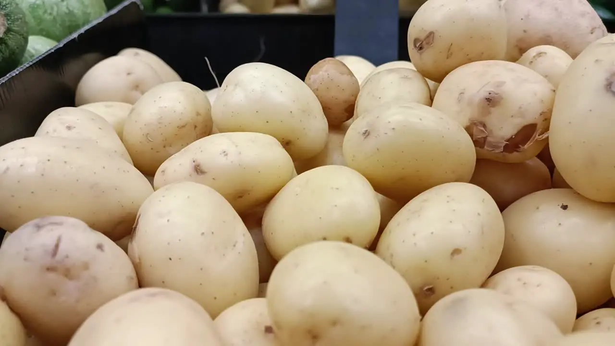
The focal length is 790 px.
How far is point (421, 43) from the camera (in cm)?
47.3
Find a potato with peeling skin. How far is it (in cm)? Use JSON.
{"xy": [498, 108], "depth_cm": 42.2}
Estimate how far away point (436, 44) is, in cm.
46.6
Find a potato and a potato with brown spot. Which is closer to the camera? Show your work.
Potato: pixel (231, 166), depth: about 41.5 cm
Potato with brown spot: pixel (444, 240), depth: about 37.0 cm
Comparison: 37.0 < 41.5
Answer: potato with brown spot
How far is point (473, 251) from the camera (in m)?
0.370
